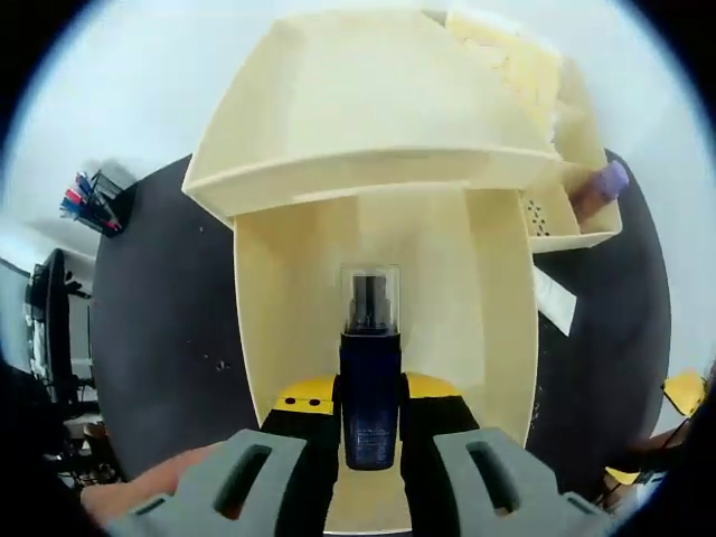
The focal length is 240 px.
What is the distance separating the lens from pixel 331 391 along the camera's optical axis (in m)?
0.09

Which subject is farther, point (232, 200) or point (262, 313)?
point (262, 313)

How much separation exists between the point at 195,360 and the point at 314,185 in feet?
0.75

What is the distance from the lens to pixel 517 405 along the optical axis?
0.08m

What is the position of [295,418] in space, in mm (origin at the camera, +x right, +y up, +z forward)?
(-23, -53, 69)

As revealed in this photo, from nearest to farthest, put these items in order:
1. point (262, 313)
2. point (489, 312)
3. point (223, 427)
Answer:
point (262, 313), point (489, 312), point (223, 427)

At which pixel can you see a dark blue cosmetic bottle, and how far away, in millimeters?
[371, 385], 94 millimeters

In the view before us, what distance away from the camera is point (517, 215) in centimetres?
8.8

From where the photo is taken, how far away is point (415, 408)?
0.07 meters

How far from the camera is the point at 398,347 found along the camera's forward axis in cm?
9.6

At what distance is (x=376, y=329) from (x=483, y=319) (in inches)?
2.97

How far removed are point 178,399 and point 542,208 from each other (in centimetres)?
45.6

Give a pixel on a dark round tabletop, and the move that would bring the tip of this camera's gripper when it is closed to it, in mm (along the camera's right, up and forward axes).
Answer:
(168, 323), offset (-218, -13, 72)

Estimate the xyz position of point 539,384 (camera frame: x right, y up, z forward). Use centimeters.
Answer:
(17.5, -11.4, 16.3)

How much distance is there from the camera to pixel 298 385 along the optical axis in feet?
0.30

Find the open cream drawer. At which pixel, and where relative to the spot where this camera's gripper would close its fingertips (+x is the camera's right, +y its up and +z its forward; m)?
(492, 336), offset (0.078, 0.012, -0.007)

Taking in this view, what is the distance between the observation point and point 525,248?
0.279 feet

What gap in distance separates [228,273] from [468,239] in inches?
8.36

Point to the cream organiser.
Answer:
(369, 112)

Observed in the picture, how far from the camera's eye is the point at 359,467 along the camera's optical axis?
9.4 centimetres

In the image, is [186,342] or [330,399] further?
[186,342]
